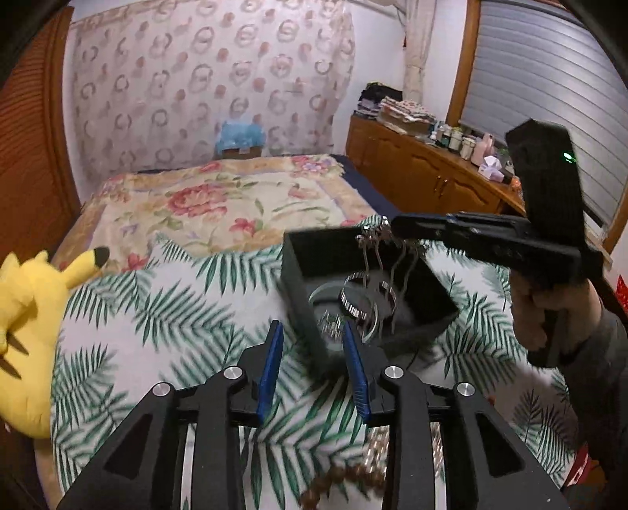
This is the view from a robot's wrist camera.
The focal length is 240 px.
- larger camera distance the point at [392, 319] or the wooden cabinet at [424, 172]: the wooden cabinet at [424, 172]
- floral blanket (x, y): [220, 204]
- depth at the point at [262, 430]: 14.0 cm
